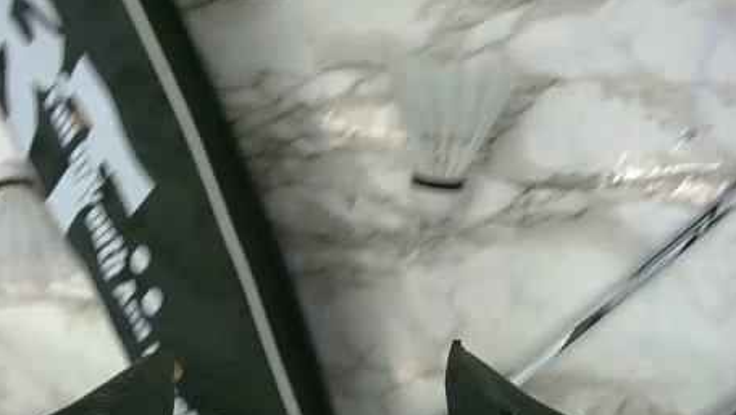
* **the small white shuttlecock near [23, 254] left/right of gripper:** left
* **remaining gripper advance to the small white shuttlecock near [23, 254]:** 0.205 meters
